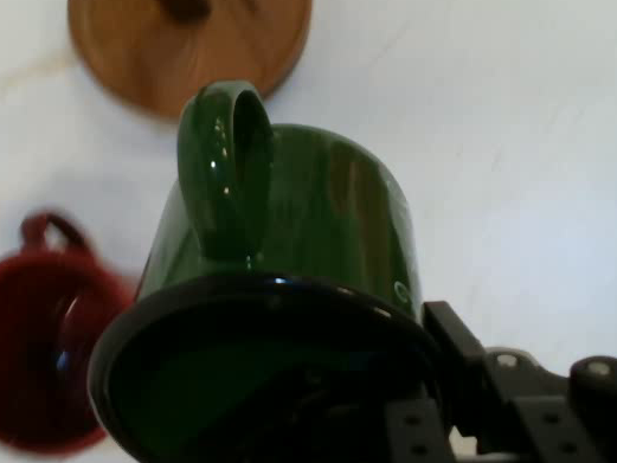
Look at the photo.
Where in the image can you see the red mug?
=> (25,361)
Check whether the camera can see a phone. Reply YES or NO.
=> NO
